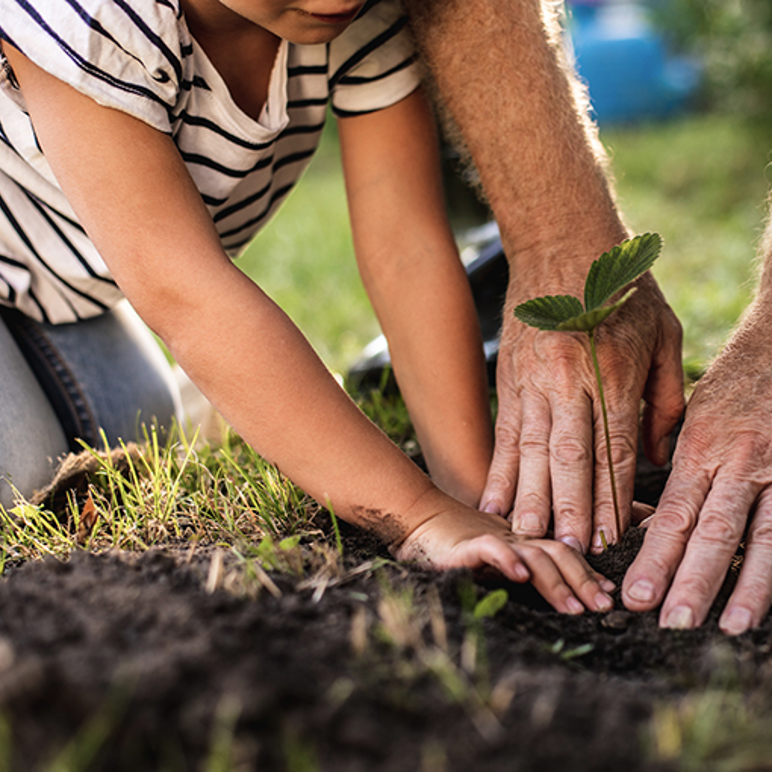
Looking through the camera, the small green sprout at (597,309) is about 617 mm away.
The image puts the point at (572,165) at a depth of 783 mm.
Of the point at (180,312) and the point at (424,258), nearest the camera position is the point at (180,312).
The actual distance between the point at (180,312) and the small green sprout at (597,309) is close to 240 mm.
The point at (21,444) has a depth from the camera of 827 mm.
